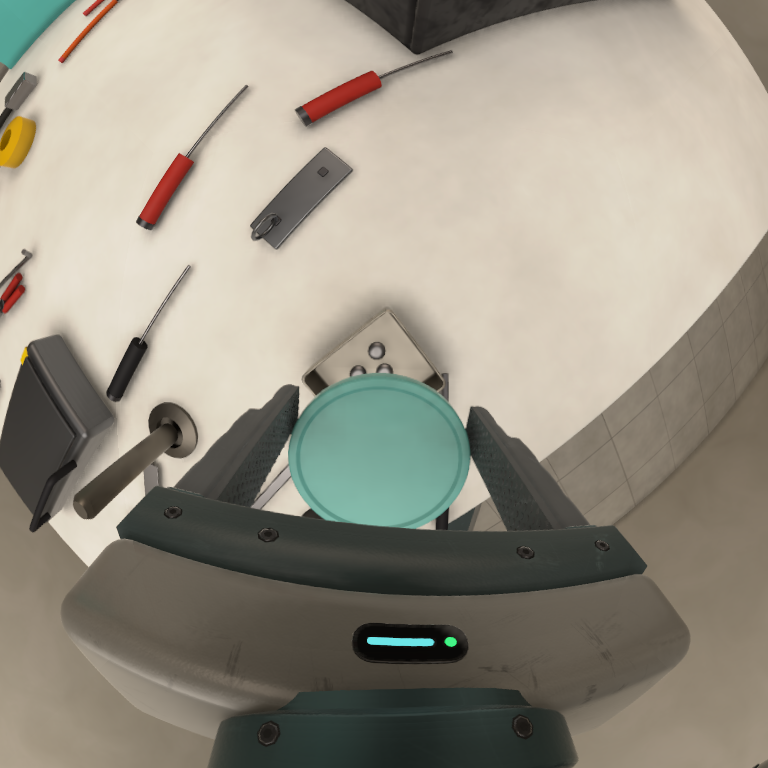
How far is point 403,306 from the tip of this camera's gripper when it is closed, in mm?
270

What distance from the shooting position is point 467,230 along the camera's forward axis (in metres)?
0.42

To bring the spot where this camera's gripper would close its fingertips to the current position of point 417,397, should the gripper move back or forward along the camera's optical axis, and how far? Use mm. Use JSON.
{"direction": "back", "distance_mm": 31}

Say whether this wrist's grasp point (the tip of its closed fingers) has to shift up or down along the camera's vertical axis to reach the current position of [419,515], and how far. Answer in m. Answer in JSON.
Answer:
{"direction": "down", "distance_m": 0.063}

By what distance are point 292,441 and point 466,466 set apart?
99 mm

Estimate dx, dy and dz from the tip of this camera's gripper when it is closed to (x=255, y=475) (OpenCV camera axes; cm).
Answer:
(-5.1, 1.8, -8.2)

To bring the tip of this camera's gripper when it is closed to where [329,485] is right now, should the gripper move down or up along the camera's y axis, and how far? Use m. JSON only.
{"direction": "down", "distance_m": 0.041}

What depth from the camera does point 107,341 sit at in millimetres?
450

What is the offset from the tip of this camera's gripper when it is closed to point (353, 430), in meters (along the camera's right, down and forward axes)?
(-0.016, 0.006, -0.025)

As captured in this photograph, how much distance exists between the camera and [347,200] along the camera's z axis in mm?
405

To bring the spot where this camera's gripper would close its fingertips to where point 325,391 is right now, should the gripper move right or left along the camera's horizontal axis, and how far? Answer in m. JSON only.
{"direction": "left", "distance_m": 0.030}

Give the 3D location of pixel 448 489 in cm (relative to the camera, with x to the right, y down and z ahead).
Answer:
(3.8, 6.3, 19.4)

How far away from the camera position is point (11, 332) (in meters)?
0.43

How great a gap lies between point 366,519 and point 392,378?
0.302 feet

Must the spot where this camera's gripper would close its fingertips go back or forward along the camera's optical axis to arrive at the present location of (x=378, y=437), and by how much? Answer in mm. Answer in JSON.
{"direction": "back", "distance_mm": 24}

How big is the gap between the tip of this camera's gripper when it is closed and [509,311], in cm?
32.3

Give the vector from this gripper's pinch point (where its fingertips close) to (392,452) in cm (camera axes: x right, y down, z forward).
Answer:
(0.5, 1.9, -2.1)

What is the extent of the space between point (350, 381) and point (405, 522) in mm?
97

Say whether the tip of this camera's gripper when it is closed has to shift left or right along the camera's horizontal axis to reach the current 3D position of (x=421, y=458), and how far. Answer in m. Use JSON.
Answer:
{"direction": "right", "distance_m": 0.021}

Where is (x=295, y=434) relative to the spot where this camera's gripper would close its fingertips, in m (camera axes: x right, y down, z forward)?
(-0.048, 0.009, -0.027)
